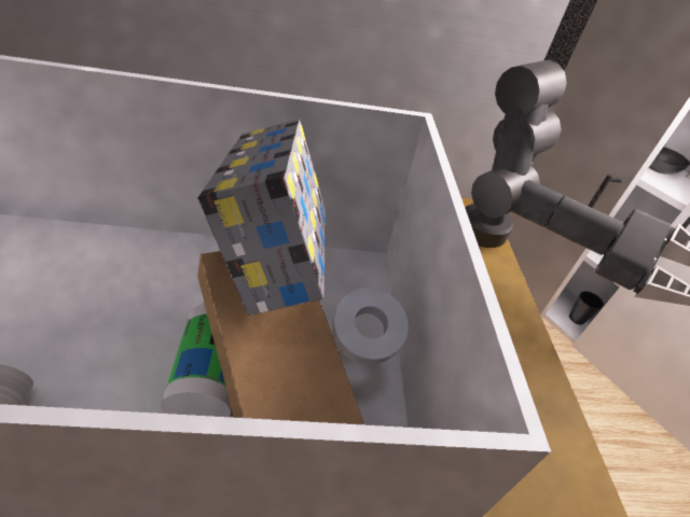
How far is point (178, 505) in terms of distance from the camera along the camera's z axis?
27.8 cm

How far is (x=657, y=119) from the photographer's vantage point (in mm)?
869

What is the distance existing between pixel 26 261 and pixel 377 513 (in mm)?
519

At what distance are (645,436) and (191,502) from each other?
1.347 metres

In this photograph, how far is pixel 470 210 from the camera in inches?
28.42

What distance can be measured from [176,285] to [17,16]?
481 mm

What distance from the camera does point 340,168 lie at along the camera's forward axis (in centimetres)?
56.4

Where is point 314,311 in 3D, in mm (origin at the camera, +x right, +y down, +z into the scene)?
(-29, 51, 425)

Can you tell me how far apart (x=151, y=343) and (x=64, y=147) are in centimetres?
26.5

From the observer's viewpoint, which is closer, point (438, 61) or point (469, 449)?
point (469, 449)

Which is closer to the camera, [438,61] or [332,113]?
[332,113]

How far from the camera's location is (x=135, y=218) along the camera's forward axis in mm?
613

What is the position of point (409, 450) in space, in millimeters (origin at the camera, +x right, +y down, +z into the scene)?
(33, 99, 229)

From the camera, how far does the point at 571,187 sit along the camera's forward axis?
1116mm

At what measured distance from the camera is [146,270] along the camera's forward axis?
0.569m

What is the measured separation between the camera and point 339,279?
608 millimetres

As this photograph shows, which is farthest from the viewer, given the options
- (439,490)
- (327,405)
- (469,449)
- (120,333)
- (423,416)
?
(120,333)

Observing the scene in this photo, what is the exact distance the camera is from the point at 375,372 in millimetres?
508

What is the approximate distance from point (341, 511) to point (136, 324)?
33.4 cm

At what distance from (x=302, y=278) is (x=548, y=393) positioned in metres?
0.360

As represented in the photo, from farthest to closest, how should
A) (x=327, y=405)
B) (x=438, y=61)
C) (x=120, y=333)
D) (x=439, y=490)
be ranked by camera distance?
(x=438, y=61) → (x=120, y=333) → (x=327, y=405) → (x=439, y=490)

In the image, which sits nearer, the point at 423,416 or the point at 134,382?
the point at 423,416

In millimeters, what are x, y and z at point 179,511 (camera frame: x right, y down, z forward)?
(-106, 162, 284)
